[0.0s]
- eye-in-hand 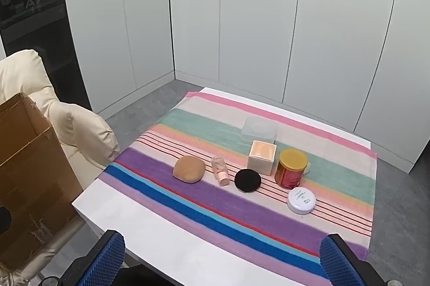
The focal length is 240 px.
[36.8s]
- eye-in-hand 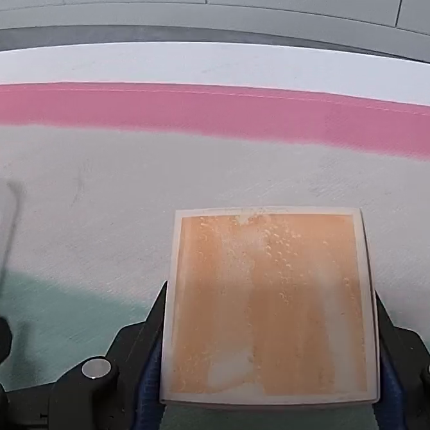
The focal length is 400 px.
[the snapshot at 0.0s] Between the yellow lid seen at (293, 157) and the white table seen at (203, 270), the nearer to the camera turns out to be the white table.
